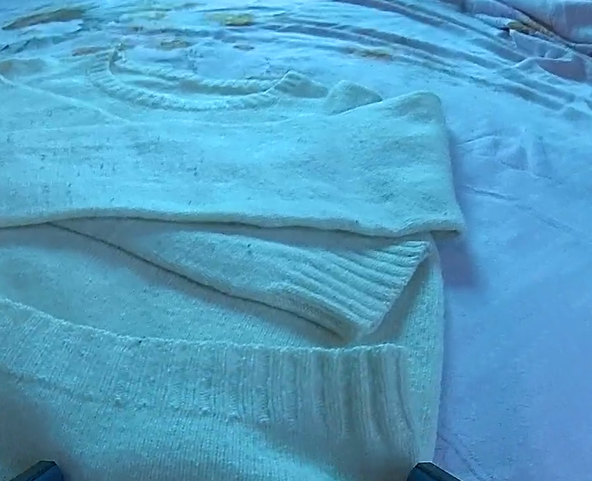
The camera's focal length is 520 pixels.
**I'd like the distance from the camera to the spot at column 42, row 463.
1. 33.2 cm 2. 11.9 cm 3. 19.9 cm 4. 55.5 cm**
2

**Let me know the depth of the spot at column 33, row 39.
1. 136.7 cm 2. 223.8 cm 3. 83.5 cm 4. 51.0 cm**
4

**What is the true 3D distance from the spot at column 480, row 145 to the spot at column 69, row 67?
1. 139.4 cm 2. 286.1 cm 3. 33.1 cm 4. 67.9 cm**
3

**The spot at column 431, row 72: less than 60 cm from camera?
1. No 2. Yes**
2

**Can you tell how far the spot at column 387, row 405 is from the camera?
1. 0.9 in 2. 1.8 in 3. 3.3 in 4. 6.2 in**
4

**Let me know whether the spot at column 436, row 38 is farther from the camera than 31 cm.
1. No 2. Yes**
2

